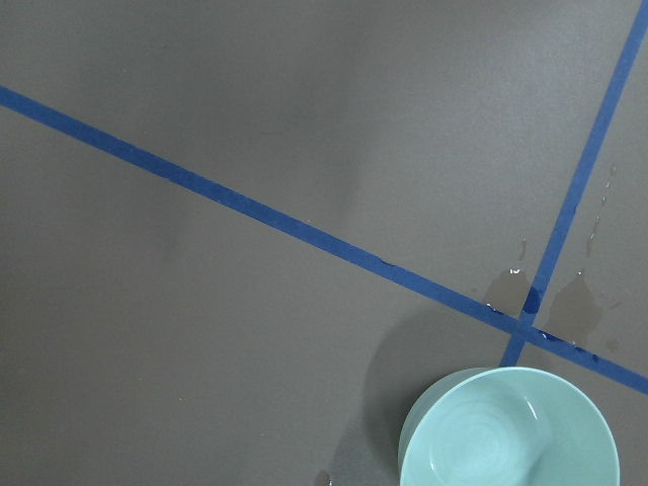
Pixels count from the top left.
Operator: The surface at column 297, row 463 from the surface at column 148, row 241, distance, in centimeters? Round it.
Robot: 16 cm
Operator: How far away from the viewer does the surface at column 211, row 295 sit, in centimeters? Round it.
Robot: 28 cm
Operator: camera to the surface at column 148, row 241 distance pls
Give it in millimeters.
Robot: 272 mm
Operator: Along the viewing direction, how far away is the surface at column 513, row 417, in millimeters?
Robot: 284 mm
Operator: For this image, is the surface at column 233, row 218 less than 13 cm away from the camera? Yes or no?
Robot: no
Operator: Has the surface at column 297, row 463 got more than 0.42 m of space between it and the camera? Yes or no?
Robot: no
